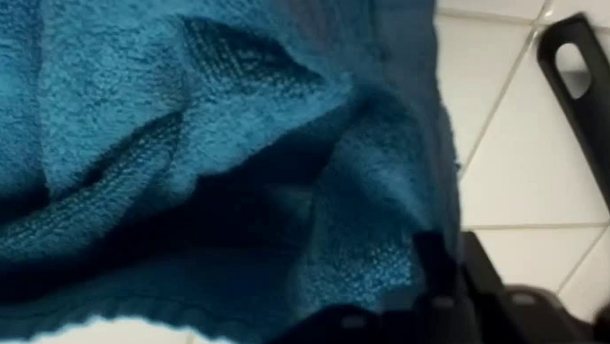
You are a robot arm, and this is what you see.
Along the depth axis, the spot at pixel [523, 231] lies beyond the spot at pixel [68, 284] by 0.090 m.
Measured from the camera, the spot at pixel [237, 334] is 0.230 m away.
From the viewpoint of this photo, the spot at pixel [278, 178] is 0.239 m away.
From the spot at pixel [523, 231] to the spot at pixel [506, 64] it is 0.114 m.
The spot at pixel [252, 263] is at a depth of 0.242 m.
A string stretched from the spot at pixel [165, 310] to the spot at pixel [68, 284] would measure 0.041 m.
The camera is separated from the spot at pixel [506, 64] by 0.254 m.
